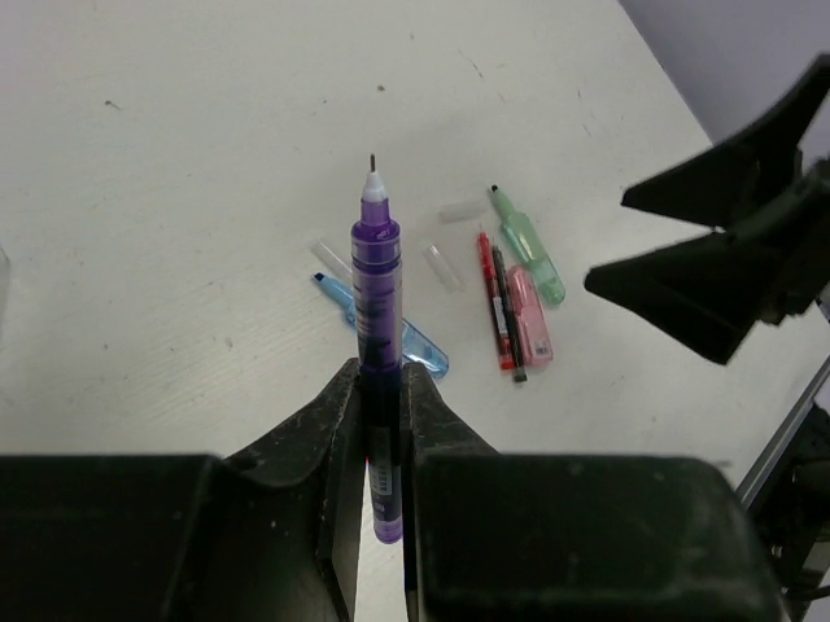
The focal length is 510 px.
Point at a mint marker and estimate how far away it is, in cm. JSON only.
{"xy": [516, 230], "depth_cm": 43.6}
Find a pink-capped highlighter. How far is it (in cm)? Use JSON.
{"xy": [534, 337], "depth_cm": 41.2}
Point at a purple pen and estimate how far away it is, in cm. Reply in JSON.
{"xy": [376, 233], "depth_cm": 9.4}
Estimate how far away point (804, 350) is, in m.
0.58
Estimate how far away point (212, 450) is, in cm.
30.6
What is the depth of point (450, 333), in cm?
39.5
